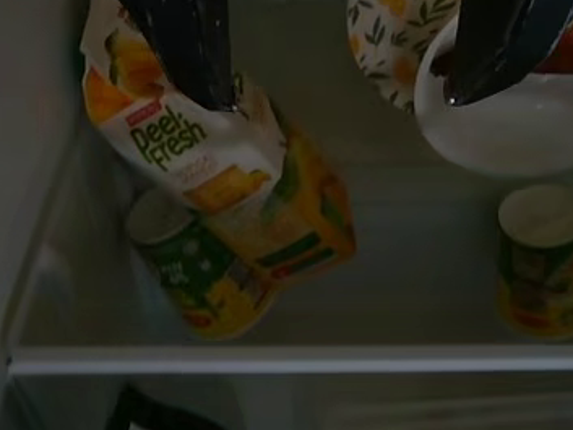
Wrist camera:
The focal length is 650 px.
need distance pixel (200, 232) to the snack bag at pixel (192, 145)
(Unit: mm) 67 mm
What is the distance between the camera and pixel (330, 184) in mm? 313 mm
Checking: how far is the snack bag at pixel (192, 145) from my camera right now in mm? 251 mm
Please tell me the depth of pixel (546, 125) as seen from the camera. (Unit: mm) 311 mm
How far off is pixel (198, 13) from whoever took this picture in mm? 79 mm
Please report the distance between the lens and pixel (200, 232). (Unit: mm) 308 mm
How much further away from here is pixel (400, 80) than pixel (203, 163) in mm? 40 mm
